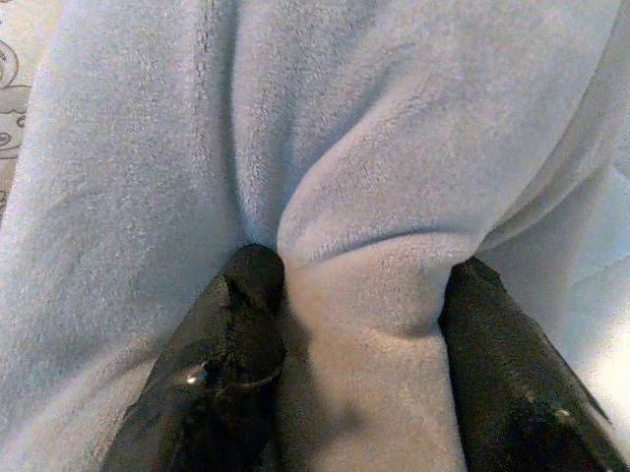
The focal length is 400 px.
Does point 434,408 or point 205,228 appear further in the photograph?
point 205,228

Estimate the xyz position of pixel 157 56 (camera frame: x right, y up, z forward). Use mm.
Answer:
(-31, 35, 79)

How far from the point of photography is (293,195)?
8.5cm

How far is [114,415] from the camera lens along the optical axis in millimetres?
73

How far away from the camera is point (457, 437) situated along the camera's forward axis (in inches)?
2.54

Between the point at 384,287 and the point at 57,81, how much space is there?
8.1 centimetres

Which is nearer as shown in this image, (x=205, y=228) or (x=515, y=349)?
(x=515, y=349)

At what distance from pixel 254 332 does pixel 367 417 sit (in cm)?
2.4

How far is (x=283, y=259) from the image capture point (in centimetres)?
8.8

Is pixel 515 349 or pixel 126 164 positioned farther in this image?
pixel 126 164

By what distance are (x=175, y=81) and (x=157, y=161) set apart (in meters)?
0.02

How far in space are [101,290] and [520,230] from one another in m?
0.10

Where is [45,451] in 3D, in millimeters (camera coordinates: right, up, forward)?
(-50, -41, 74)

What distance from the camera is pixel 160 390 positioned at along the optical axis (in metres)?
0.06

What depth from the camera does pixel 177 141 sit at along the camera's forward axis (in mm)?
81

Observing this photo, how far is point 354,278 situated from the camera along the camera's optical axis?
7.4 cm

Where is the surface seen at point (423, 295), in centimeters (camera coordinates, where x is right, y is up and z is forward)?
(1.9, -1.1, 7.0)

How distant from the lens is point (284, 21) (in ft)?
0.23

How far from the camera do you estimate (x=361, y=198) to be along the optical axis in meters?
0.07

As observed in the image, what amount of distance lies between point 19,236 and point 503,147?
0.317ft
